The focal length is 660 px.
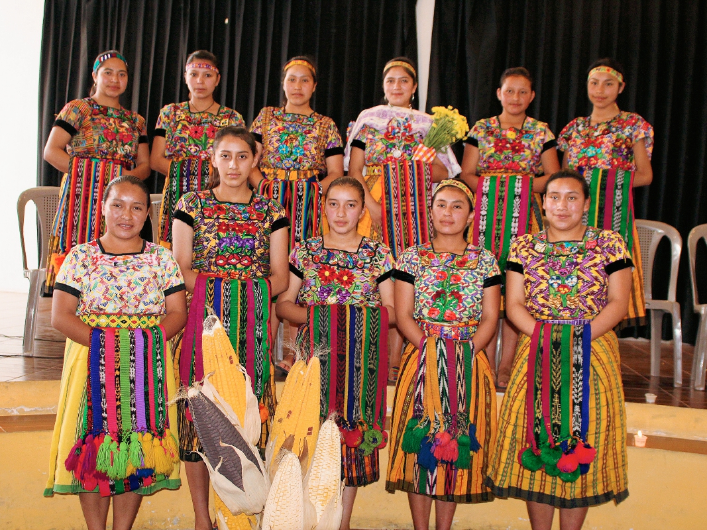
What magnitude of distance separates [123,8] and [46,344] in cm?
326

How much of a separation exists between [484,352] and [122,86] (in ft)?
7.56

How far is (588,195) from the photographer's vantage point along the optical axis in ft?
8.41

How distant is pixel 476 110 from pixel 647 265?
1.79 metres

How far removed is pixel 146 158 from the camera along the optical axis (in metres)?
3.55

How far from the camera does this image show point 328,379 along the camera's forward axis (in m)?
2.48

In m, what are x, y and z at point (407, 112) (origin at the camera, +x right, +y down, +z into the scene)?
(0.27, -0.77, 3.37)

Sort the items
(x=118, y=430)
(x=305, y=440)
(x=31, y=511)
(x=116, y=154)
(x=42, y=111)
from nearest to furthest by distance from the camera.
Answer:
(x=305, y=440) < (x=118, y=430) < (x=31, y=511) < (x=116, y=154) < (x=42, y=111)

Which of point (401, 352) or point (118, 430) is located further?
point (401, 352)

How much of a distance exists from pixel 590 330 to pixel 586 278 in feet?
0.62

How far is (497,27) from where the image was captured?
16.7 ft

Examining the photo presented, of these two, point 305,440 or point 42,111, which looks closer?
point 305,440

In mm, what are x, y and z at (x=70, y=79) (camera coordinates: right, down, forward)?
(-2550, -1675, 5966)

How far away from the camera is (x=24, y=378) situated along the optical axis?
3095 millimetres

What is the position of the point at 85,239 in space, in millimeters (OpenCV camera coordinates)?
(-1372, -131, 3392)

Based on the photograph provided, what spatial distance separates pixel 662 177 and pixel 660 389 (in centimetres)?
219

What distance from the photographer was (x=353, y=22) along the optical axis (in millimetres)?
5321

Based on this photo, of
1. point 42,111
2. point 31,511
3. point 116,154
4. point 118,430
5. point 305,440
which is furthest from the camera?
point 42,111

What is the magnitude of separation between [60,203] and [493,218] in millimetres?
2200

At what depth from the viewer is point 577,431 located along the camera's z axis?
7.79 ft

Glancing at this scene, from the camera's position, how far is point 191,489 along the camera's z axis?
245cm

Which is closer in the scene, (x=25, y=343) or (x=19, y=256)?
(x=25, y=343)

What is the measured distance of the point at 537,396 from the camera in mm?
2429
